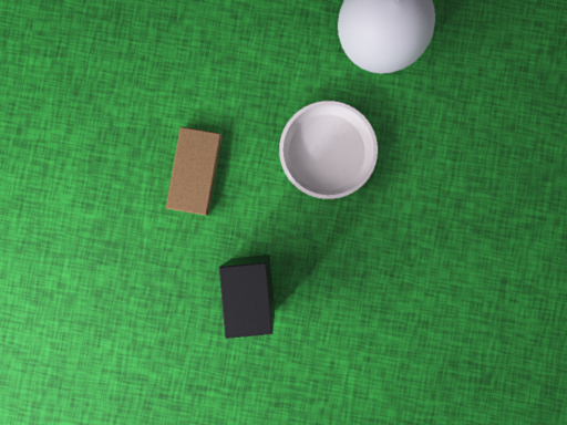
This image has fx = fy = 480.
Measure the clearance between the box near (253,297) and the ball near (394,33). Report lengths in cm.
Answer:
15.0cm
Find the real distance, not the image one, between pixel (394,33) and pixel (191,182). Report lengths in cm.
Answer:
17.5cm
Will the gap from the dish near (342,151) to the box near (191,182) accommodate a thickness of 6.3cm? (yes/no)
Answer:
no
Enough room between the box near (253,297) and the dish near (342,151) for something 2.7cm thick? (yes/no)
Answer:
yes
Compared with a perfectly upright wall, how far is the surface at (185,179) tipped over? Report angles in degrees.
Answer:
90°
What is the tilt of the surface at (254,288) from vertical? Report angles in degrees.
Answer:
90°
